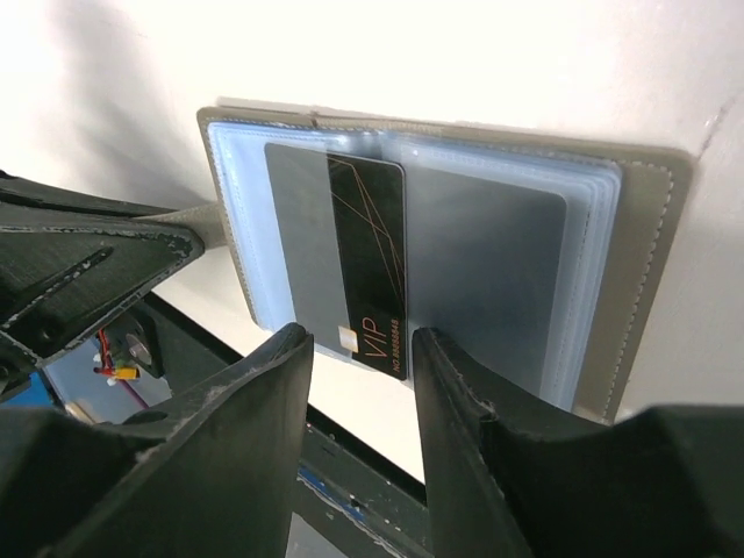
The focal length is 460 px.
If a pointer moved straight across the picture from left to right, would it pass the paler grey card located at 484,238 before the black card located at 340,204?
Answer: no
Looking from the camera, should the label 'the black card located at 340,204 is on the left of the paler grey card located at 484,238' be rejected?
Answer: no
